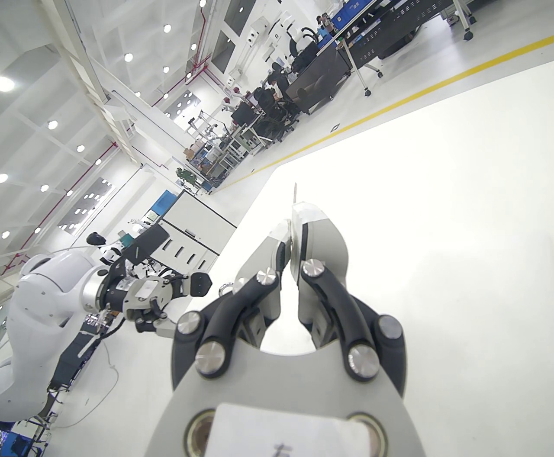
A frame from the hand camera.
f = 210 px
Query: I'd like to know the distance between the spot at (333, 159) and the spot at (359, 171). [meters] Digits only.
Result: 0.119
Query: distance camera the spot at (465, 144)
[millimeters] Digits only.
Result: 228
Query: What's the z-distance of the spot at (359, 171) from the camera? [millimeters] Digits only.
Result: 367
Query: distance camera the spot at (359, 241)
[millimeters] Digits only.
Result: 265
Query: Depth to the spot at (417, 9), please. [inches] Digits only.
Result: 72.3
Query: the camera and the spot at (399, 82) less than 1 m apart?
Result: No
